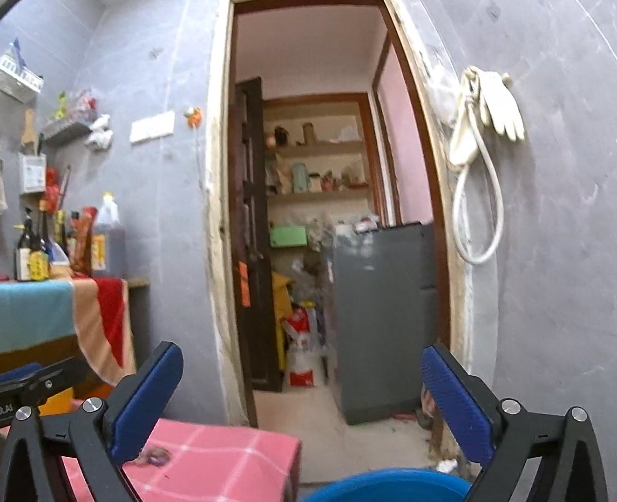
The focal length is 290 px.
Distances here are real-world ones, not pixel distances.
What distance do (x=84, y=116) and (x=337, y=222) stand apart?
1.691 m

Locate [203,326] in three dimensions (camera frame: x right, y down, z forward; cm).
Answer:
(-29.8, 21.6, 75.9)

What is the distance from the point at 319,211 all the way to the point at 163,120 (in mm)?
1399

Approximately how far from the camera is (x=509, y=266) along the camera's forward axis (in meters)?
0.665

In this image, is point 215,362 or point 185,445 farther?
point 215,362

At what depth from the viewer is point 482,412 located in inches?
2.49

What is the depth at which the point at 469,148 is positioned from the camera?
0.629 meters

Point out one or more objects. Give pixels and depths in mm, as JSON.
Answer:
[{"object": "pink cloth", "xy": [218, 477], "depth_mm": 244}, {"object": "grey appliance", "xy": [385, 318], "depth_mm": 1118}]

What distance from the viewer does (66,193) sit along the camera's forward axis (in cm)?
78.7

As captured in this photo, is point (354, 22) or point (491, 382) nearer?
point (491, 382)

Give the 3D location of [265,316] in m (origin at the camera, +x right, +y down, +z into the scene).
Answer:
(-0.242, 0.365, 1.566)

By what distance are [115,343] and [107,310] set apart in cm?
8.6

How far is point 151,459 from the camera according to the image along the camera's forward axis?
0.866 feet

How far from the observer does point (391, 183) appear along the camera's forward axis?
1.863 m

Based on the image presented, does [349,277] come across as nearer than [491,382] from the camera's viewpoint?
No

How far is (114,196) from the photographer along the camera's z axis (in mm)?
779

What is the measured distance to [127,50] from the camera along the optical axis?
0.815 metres

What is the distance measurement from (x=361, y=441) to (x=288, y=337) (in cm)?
81.0
